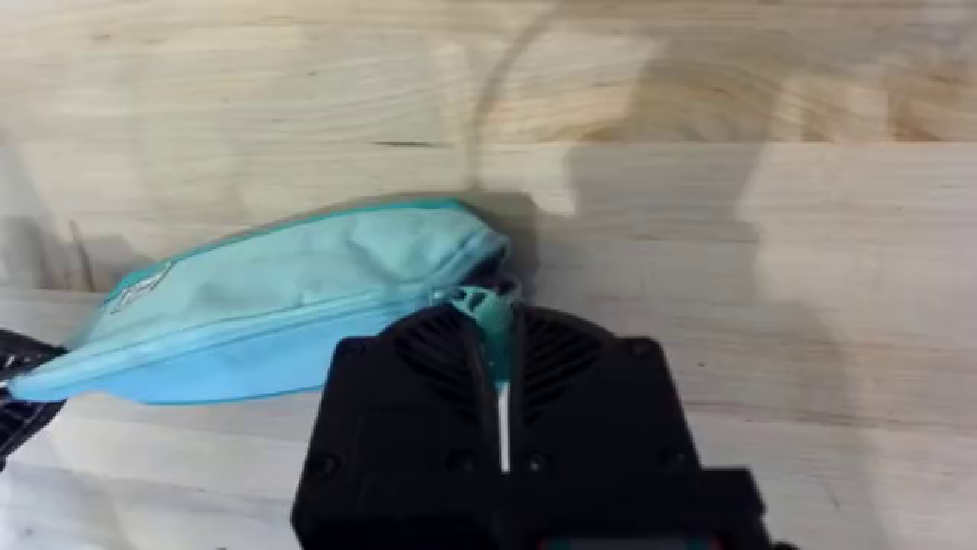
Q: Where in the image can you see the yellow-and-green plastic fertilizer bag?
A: Yellow-and-green plastic fertilizer bag not found
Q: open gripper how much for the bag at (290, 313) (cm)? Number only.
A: 7.9
